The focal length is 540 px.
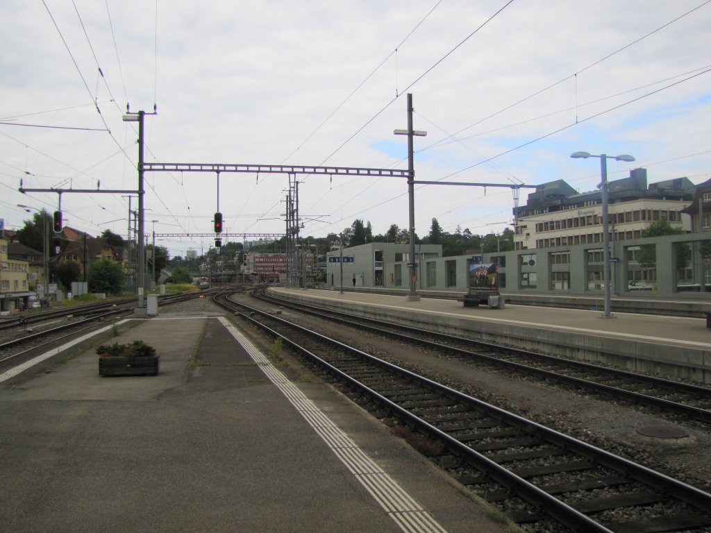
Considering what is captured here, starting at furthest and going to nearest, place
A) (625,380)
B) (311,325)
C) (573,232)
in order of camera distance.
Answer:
(573,232) > (311,325) > (625,380)

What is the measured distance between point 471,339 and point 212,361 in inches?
342

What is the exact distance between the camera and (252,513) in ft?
14.1

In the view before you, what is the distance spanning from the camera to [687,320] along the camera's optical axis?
1870 cm

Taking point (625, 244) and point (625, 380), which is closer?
point (625, 380)

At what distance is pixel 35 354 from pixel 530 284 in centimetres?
3561

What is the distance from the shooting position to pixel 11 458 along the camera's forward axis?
5461mm

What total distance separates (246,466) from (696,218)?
53.9 metres

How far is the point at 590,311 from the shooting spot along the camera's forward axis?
23344mm

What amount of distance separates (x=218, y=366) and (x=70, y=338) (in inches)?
356

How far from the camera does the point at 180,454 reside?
5.72 m

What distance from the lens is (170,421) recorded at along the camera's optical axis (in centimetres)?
712

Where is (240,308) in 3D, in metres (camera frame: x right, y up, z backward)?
(-7.74, -2.83, -36.50)

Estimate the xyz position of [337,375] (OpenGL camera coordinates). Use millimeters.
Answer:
(-370, -2270, -11328)

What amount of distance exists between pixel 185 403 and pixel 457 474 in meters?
4.53

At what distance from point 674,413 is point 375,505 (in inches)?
229

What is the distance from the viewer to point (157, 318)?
26.5 meters

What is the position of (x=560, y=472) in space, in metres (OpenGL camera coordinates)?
(2.09, -2.10, -5.52)

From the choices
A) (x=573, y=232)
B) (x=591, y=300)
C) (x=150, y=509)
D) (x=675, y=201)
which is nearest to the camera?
(x=150, y=509)

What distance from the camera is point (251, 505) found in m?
4.44

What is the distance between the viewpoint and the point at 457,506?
14.8 ft

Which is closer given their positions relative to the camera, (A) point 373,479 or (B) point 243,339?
(A) point 373,479

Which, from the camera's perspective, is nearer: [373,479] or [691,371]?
[373,479]
